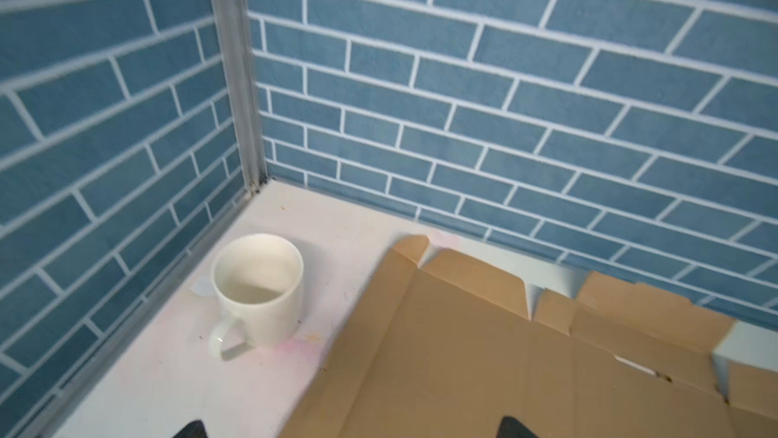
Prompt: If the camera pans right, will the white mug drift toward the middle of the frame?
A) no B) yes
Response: A

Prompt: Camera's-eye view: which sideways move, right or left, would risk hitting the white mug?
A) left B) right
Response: A

